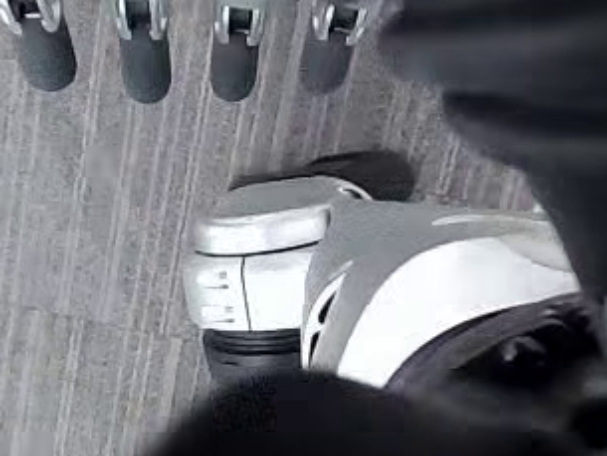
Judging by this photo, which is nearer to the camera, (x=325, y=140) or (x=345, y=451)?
(x=345, y=451)

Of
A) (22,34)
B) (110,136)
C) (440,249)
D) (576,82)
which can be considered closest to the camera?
(576,82)

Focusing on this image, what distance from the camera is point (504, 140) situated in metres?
0.118

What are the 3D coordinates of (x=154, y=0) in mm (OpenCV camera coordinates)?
(-42, -64, 163)

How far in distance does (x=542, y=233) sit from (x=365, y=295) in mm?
71

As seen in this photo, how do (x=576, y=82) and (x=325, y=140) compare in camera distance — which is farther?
(x=325, y=140)

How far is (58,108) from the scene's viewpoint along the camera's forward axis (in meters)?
0.593

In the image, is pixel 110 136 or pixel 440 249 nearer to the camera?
pixel 440 249

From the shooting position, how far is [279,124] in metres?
0.604

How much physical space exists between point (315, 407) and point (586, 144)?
0.067 m

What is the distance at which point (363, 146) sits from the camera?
2.018 ft

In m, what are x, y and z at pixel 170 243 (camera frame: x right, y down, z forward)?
(-0.139, 0.015, 0.632)

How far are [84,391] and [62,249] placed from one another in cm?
16.0

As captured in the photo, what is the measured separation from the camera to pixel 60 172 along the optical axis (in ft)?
2.003

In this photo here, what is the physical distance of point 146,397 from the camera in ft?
2.225

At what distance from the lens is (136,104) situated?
1.943 ft

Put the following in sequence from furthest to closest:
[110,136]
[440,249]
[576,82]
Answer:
1. [110,136]
2. [440,249]
3. [576,82]

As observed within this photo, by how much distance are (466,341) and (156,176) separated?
451mm

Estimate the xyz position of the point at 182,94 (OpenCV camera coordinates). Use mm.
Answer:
(-122, -134, 593)

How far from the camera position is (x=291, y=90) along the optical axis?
1.956 ft

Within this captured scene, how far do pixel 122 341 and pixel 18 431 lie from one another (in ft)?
0.522

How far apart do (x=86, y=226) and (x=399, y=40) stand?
0.565 m

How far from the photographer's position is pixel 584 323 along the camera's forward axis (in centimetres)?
21.0
